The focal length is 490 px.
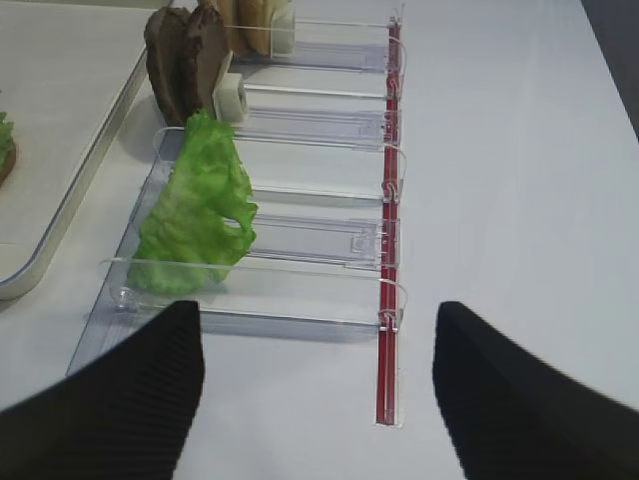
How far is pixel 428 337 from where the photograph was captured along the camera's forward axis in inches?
11.81

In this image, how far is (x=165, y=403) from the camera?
9.7 centimetres

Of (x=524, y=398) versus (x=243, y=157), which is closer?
(x=524, y=398)

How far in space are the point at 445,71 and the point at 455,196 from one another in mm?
152

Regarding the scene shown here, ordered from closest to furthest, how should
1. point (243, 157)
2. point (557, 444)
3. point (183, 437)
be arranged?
point (557, 444), point (183, 437), point (243, 157)

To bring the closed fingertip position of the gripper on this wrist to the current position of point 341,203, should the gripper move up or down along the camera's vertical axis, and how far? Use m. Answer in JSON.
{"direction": "up", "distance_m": 0.041}

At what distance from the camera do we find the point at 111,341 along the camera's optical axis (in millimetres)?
296

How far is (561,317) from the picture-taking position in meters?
0.309

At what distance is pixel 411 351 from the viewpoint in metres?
0.295

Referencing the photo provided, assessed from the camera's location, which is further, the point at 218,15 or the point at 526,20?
the point at 526,20

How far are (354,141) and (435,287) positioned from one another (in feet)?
0.475

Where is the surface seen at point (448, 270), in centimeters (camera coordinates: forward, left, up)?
(32.9, -8.5, -3.1)

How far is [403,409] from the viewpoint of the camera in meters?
0.275

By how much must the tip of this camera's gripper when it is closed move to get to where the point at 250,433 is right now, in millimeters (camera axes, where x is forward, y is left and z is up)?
(144, 39, -88)

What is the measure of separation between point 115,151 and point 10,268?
118mm

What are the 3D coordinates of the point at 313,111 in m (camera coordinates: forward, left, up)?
(0.424, 0.008, 0.099)

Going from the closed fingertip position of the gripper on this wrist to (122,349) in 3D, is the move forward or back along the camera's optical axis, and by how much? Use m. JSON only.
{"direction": "back", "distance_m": 0.031}

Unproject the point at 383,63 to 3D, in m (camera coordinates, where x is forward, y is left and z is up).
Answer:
(0.465, -0.058, 0.153)

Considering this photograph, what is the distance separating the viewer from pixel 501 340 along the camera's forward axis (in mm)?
96

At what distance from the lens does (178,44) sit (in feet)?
1.157

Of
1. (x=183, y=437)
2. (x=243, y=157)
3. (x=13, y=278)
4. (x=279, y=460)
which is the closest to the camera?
(x=183, y=437)

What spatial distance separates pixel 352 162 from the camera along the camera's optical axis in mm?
388

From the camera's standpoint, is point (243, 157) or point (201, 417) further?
point (243, 157)

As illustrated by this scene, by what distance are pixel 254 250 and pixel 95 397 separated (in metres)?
0.263

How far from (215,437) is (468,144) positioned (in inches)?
11.31

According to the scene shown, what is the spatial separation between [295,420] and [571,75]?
39.2 cm

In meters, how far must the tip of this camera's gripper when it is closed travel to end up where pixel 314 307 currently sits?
0.191
